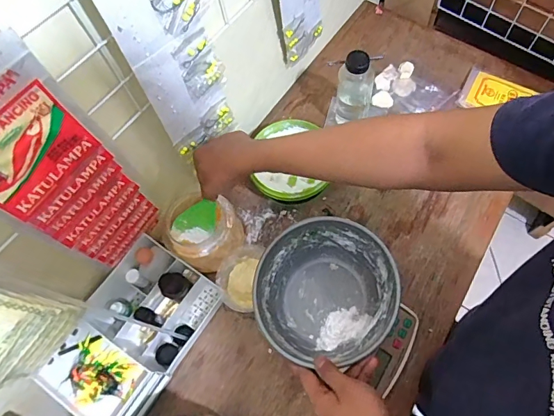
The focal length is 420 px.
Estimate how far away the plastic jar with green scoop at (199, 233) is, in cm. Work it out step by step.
Opposite edges: (175, 204), (230, 255)
Actual span ≈ 12.4 cm
Apparent span = sqrt((230 - 175)^2 + (255 - 204)^2) = 75 px
Depth = focal length * actual span / apparent span = 420 * 12.4 / 75 = 69.4 cm
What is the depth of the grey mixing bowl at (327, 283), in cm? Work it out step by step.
Opposite edges: (313, 218), (313, 369)
Actual span ≈ 22.0 cm
Apparent span = 369 - 218 = 151 px
Depth = focal length * actual span / apparent span = 420 * 22.0 / 151 = 61.2 cm
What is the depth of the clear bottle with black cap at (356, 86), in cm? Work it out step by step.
Opposite edges: (360, 50), (348, 121)
Actual span ≈ 13.4 cm
Apparent span = sqrt((360 - 348)^2 + (121 - 50)^2) = 72 px
Depth = focal length * actual span / apparent span = 420 * 13.4 / 72 = 78.2 cm
